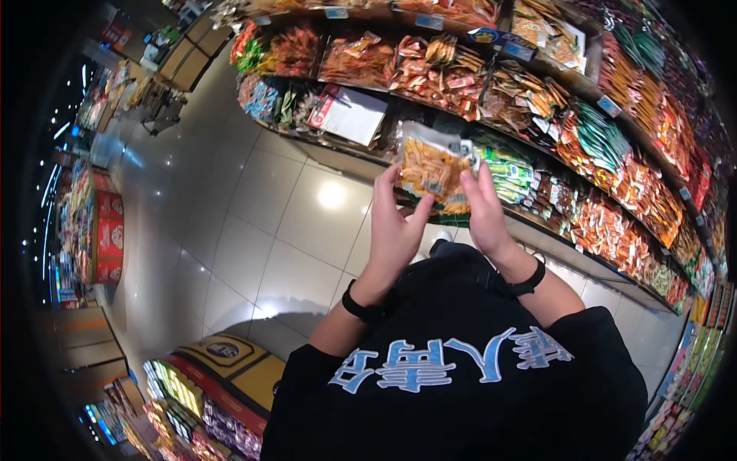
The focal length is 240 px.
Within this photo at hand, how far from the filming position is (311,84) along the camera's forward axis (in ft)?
2.884

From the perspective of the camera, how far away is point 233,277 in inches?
62.56

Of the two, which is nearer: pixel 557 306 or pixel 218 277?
pixel 557 306

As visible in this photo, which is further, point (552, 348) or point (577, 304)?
point (577, 304)

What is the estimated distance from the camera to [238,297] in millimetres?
1596

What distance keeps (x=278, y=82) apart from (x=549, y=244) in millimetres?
1963

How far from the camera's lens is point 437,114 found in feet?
2.865

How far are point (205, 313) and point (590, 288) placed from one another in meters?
3.282

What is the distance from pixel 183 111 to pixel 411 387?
3.193 m

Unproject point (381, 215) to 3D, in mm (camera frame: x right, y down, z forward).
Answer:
(-3, -17, 296)

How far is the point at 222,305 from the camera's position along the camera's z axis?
157.8cm

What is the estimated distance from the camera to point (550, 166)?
75.2cm

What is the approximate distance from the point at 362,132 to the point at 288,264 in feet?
3.776

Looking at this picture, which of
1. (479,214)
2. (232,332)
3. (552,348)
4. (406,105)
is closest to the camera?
(552,348)

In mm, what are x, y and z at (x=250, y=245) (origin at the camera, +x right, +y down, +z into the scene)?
(-1028, 127, 1611)

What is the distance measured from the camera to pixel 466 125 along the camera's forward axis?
0.831 metres

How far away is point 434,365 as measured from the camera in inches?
8.54

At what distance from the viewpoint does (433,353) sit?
235 millimetres

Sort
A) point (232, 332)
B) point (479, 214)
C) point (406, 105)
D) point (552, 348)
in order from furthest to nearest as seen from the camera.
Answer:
point (232, 332), point (406, 105), point (479, 214), point (552, 348)

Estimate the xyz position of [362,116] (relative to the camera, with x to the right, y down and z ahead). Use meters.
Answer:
(-0.088, -0.458, 0.884)

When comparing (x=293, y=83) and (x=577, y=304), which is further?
(x=293, y=83)

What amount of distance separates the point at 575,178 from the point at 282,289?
6.244 ft

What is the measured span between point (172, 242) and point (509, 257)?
253.4cm
